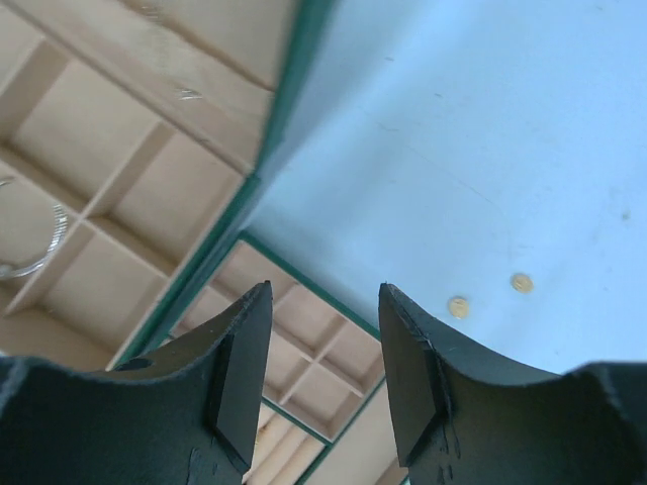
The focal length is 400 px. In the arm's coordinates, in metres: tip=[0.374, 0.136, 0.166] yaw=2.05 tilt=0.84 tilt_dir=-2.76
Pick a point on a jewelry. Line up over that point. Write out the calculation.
Jewelry: at (10, 272)
Spot straight below the gripper: (306, 257)
Offset right in the picture ≈ -0.203 m
Offset up in the picture ≈ -0.006 m
Picture right, in the arm's axes = (cos(yaw), sin(yaw)) = (cos(2.05), sin(2.05)) = (-0.461, 0.887)
Picture up, in the arm's axes = (-sin(yaw), cos(yaw)) = (-0.887, -0.461)
Move = offset right * picture right + offset up * picture up = -0.203 * (-0.461, 0.887) + (-0.006) * (-0.887, -0.461) = (0.099, -0.177) m
Goal = tip + move = (0.374, 0.136) + (0.099, -0.177) = (0.473, -0.041) m
Distance to move = sqrt(0.099^2 + (-0.177)^2) = 0.203 m
Lined up before the move (within 0.02 m)? 0.203 >= 0.02, so no
